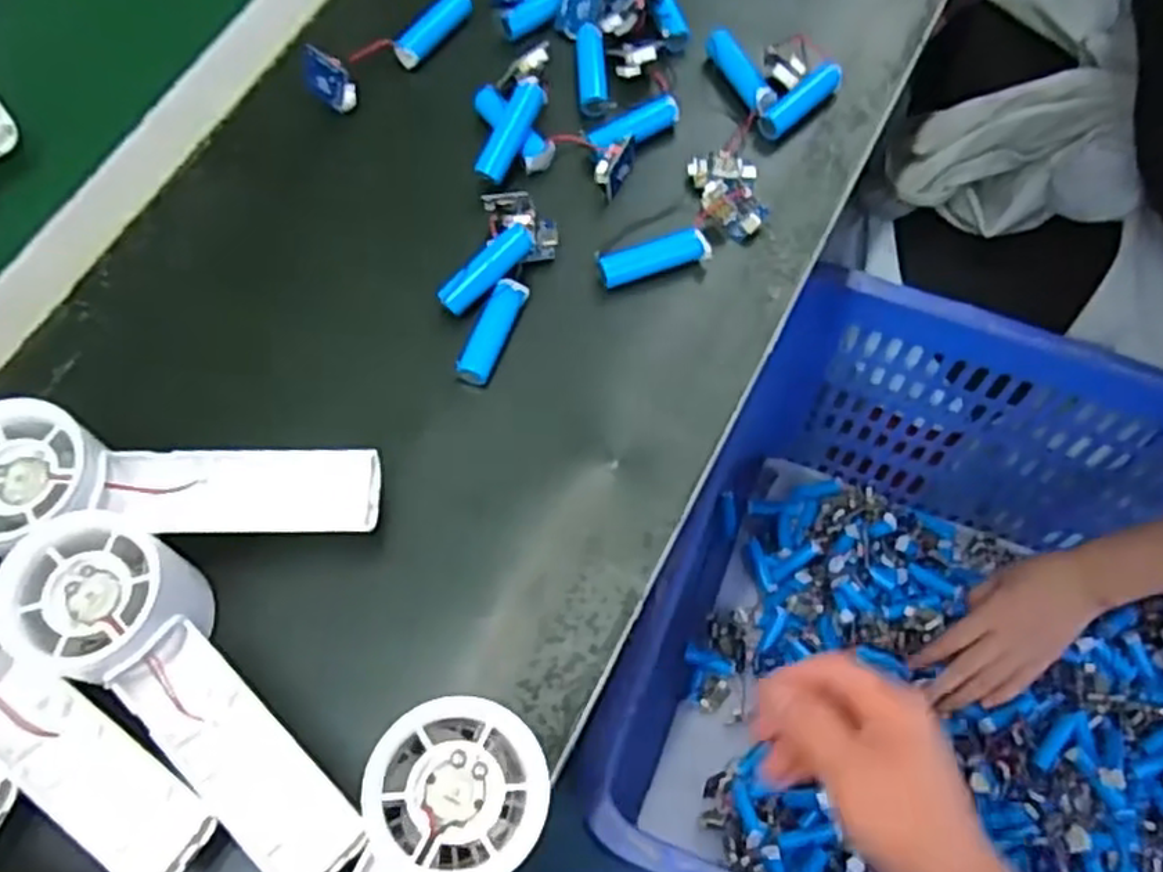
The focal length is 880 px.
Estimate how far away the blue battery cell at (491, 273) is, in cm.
40.6
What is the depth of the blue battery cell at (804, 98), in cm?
45.3
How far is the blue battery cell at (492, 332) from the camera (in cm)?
40.1
